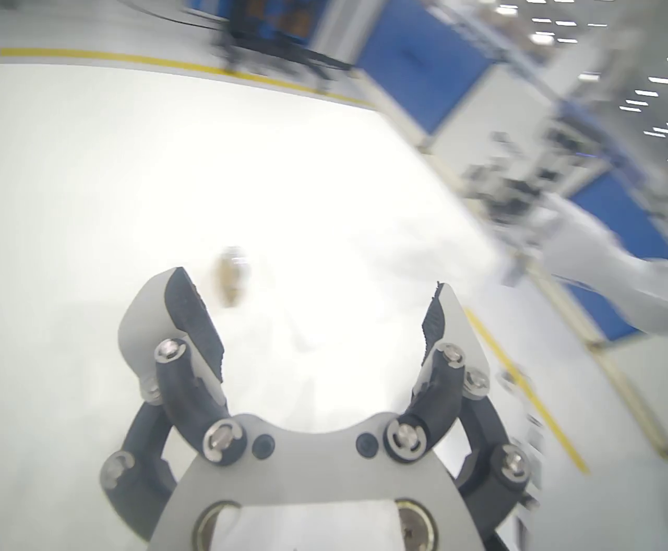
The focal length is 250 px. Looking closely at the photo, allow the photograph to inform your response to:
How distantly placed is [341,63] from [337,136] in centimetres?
373.2

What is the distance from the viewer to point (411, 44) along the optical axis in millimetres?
2648

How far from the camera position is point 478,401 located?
7.9cm

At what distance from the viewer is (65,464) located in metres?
0.146

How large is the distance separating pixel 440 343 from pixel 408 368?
28.0cm

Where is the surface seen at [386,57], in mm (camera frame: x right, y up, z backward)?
(751, 2630, -2887)

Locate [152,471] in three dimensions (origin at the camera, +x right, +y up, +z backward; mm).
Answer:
(-49, -56, -66)

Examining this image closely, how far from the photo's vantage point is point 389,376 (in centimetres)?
31.3

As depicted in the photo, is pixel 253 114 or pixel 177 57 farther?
pixel 177 57

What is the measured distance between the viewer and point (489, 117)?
235.4cm

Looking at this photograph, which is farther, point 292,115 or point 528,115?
point 528,115

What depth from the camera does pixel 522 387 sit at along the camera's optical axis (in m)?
1.509

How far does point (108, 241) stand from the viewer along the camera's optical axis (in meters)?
0.231

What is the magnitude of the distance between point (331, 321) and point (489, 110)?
3.079 metres

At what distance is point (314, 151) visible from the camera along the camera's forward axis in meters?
0.490

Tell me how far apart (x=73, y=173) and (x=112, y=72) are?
0.758 feet

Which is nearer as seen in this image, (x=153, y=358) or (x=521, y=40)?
(x=153, y=358)

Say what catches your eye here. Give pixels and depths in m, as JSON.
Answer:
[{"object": "lock", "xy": [230, 274], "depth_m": 0.252}]
